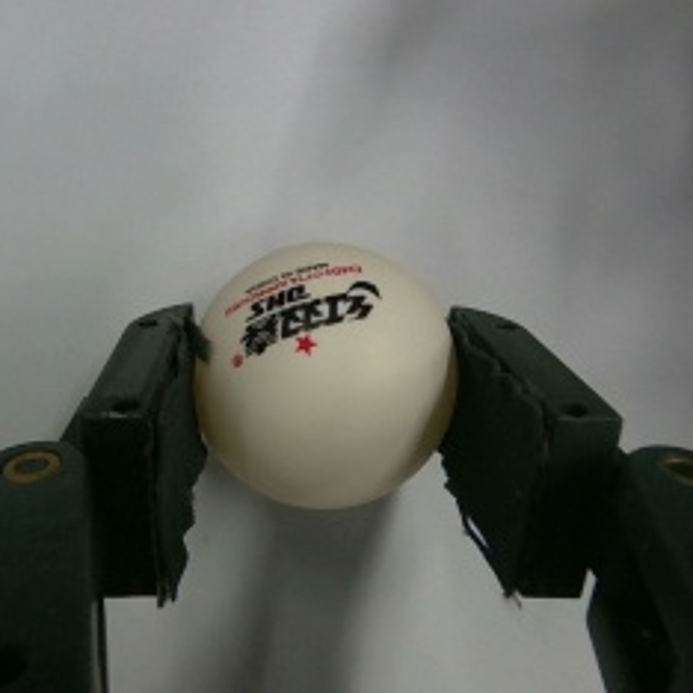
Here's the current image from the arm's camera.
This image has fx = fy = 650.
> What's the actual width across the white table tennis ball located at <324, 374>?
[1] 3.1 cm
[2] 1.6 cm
[1] 3.1 cm
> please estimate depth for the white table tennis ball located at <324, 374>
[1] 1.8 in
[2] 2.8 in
[2] 2.8 in
